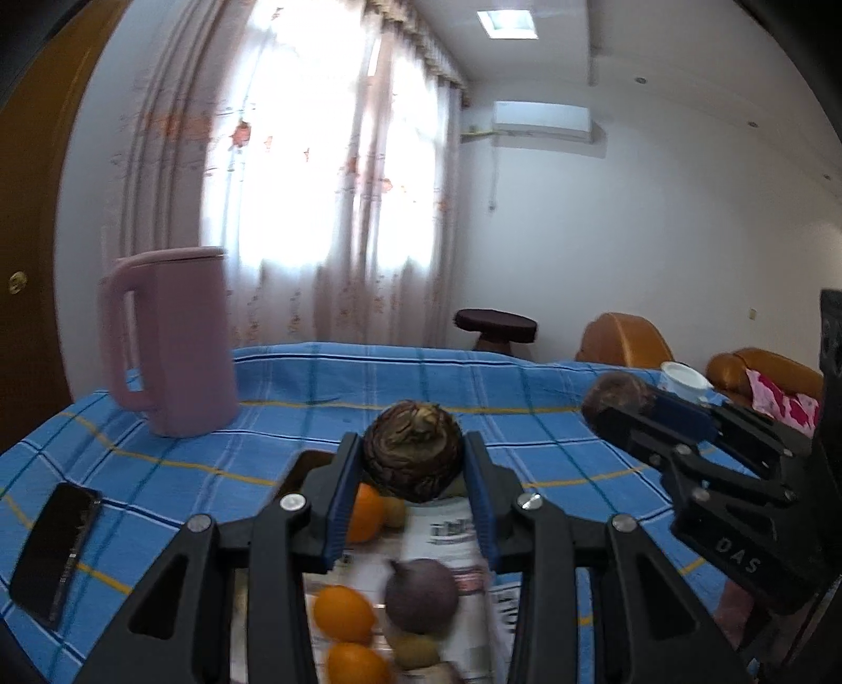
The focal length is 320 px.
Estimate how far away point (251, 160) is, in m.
0.830
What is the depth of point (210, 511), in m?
0.207
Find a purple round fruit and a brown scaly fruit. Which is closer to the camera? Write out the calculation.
Purple round fruit: pixel (422, 594), depth ≈ 13.7 cm
Brown scaly fruit: pixel (412, 453), depth ≈ 10.5 cm
Depths: 10.5 < 13.7
Closer: brown scaly fruit
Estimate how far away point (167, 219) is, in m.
0.648
